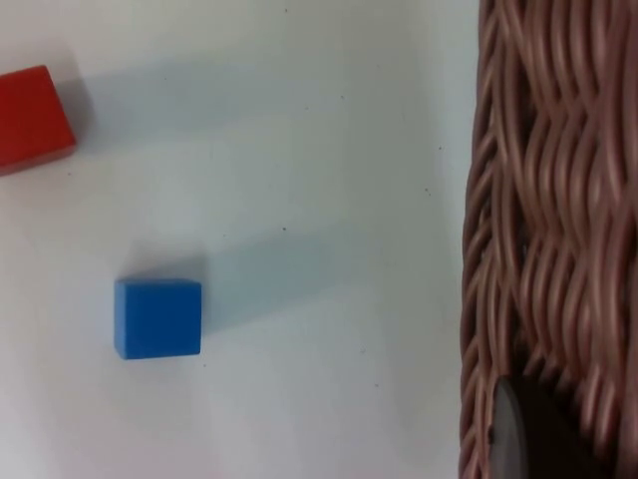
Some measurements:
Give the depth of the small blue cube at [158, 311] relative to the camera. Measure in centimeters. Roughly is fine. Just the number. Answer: 23
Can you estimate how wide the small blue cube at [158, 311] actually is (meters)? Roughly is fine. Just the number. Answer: 0.03
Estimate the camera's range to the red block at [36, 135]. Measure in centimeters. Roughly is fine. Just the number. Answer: 22
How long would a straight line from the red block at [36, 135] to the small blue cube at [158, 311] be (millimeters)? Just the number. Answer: 76
